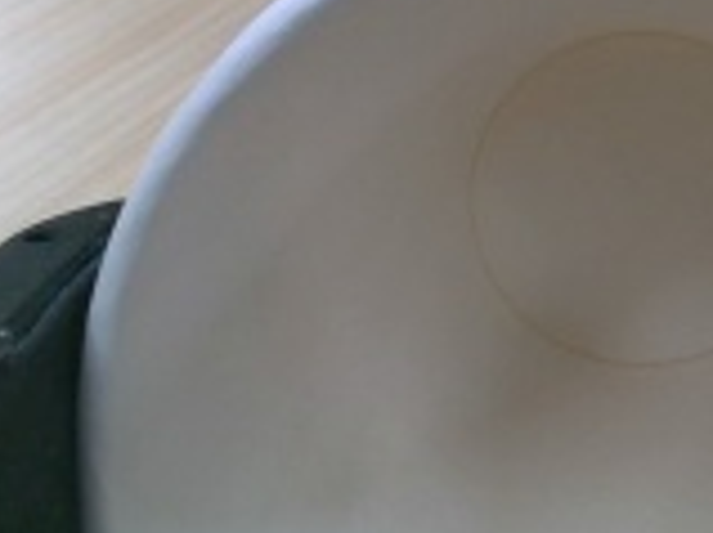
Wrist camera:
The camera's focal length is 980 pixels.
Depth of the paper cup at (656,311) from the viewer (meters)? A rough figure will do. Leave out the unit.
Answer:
0.10
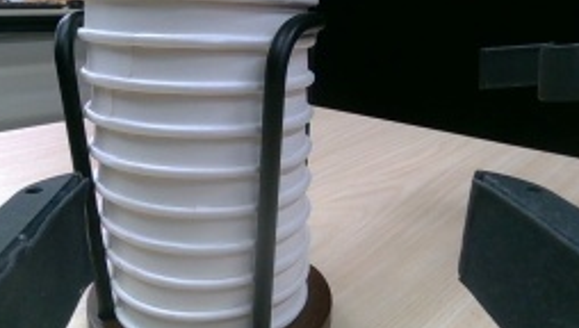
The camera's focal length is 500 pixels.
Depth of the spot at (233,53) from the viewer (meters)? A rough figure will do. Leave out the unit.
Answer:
0.15
